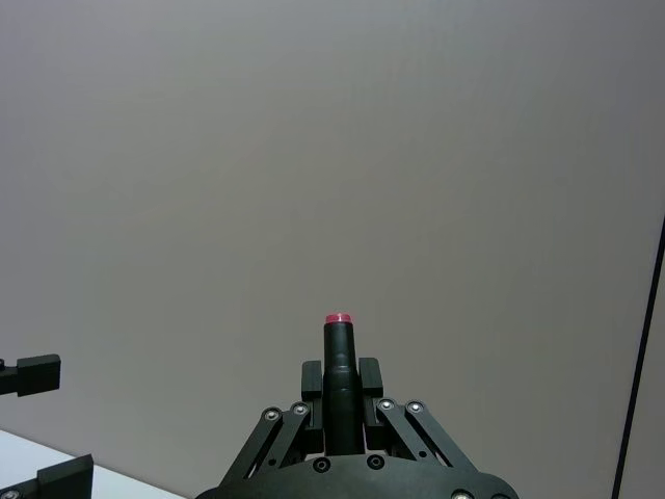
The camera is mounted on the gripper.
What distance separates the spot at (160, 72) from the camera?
15.4 in.
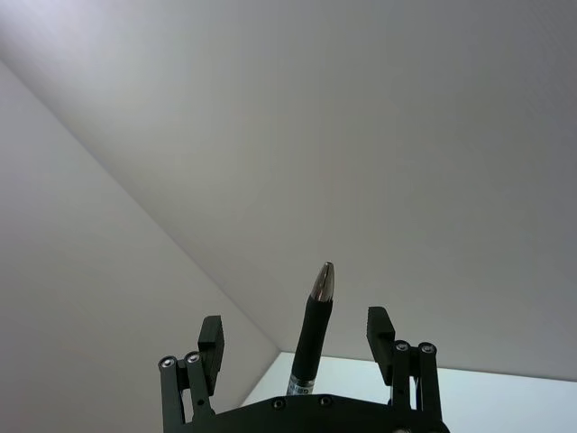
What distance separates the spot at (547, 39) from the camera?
7.8 in.
